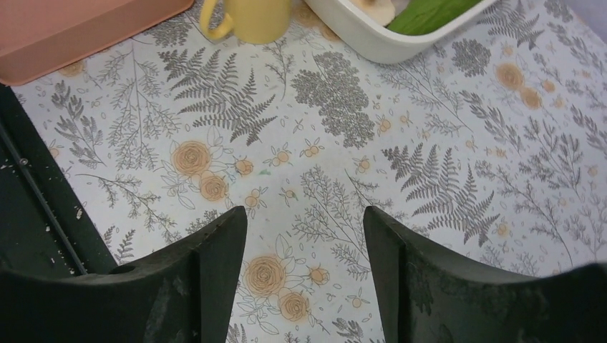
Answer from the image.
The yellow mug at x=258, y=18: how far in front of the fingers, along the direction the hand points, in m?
0.28

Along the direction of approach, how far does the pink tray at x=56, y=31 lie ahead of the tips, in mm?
230

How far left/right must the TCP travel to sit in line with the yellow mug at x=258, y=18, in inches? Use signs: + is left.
2

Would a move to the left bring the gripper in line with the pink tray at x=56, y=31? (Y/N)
Y

